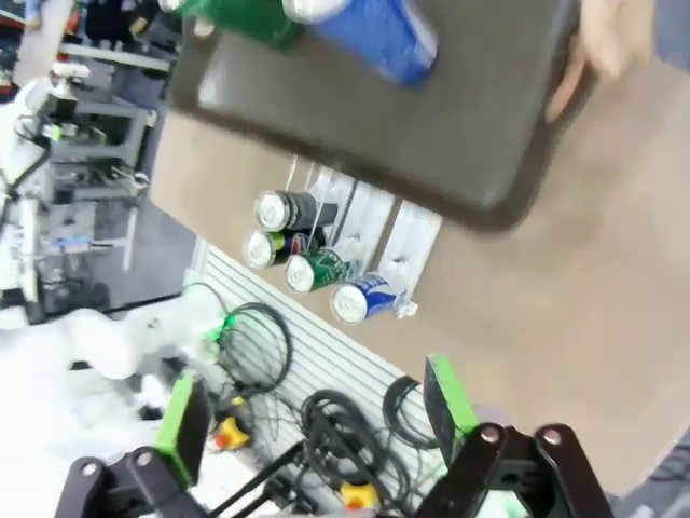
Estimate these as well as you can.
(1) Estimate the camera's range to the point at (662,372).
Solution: 15.9 in
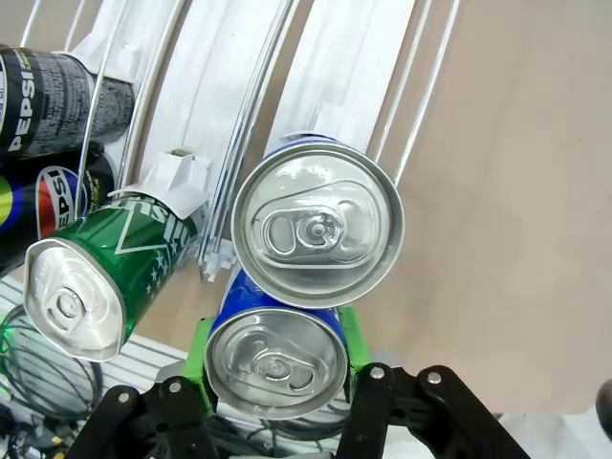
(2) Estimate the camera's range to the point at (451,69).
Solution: 8.5 in
